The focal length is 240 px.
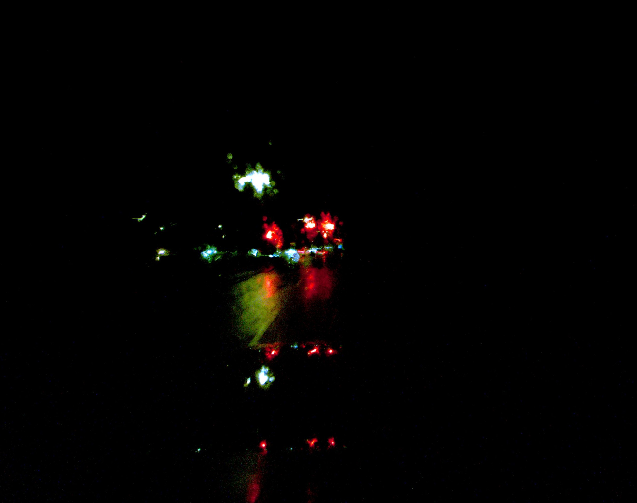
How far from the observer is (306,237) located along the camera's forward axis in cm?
5638

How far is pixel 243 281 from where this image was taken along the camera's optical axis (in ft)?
37.4

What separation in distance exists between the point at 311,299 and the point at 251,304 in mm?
1820

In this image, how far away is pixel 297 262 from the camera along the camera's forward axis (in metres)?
56.2

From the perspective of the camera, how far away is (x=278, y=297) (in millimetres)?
7540

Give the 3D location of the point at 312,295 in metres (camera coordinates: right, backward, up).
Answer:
(-0.35, -7.92, -1.49)

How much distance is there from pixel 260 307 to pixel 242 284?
4541mm

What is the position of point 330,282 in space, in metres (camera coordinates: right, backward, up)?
(0.38, -11.33, -1.52)

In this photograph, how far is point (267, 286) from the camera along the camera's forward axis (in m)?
9.91

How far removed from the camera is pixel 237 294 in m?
8.18

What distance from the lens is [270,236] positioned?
114ft

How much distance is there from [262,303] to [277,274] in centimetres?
778

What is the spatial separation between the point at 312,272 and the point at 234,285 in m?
6.21

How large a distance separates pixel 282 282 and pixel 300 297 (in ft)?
12.2

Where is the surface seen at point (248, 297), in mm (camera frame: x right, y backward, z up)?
(-2370, -7587, -1500)

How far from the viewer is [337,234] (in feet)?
153

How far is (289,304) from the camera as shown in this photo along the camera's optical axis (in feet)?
22.6
